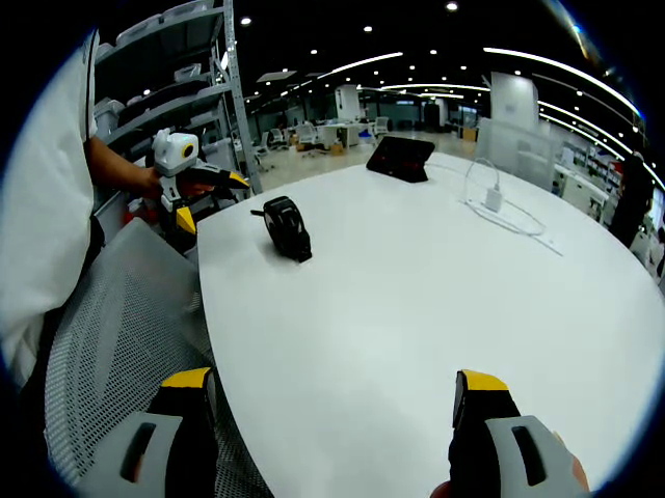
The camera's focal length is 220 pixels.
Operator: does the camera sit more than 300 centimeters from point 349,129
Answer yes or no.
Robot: Yes
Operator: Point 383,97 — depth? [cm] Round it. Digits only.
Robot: 452
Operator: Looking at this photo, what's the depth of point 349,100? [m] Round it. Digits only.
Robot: 4.47
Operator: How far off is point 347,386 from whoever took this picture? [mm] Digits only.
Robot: 180
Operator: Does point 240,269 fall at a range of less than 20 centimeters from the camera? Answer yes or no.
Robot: No
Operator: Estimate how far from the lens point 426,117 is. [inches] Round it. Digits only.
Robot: 177
